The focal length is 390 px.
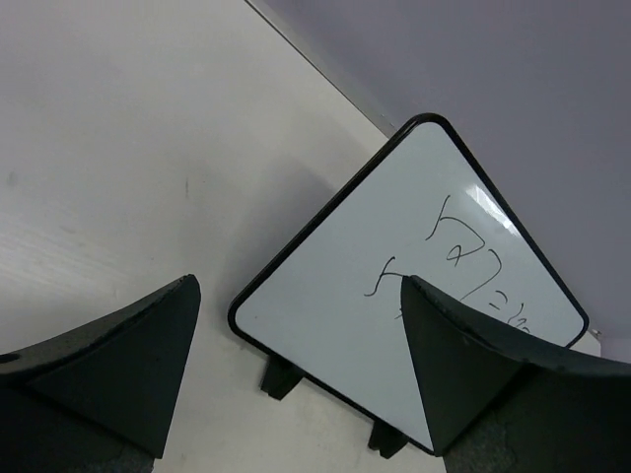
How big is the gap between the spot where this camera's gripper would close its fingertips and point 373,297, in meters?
0.162

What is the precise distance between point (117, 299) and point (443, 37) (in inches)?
14.65

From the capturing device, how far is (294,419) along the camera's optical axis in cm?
33.4

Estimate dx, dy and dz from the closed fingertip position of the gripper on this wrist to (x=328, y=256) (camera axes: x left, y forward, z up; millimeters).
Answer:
(-16, 128, 6)

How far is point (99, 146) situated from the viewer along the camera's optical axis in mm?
268

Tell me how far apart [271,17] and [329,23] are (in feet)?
0.201

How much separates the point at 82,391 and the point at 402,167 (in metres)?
0.230

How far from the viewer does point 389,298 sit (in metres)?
0.306

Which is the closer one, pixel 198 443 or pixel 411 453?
pixel 198 443

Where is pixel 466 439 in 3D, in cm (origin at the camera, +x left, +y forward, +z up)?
(-3.6, 9.0, -4.7)

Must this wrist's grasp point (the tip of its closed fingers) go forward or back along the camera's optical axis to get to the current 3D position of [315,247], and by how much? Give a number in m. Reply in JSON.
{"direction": "forward", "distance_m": 0.123}

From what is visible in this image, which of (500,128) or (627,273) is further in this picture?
(627,273)

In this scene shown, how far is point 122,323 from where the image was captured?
96 mm

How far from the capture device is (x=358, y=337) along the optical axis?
314 millimetres

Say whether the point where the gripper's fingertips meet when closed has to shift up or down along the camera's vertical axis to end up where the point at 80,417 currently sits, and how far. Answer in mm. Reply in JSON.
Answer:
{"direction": "down", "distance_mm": 17}

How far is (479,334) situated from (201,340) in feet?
0.803

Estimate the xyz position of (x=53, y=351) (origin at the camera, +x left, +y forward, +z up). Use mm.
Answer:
(53, 79, -23)

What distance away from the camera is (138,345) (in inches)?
3.89

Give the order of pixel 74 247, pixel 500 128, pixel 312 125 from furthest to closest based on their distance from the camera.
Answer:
pixel 500 128, pixel 312 125, pixel 74 247

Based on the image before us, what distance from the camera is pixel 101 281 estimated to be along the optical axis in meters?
0.257

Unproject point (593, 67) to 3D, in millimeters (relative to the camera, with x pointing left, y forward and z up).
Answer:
(-258, 353, 160)

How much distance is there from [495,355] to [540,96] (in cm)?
41.6

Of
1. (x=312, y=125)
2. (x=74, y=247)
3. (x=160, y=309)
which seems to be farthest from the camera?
(x=312, y=125)

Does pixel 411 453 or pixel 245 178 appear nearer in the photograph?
pixel 245 178

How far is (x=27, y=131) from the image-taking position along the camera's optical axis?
0.243m

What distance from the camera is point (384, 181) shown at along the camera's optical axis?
10.41 inches
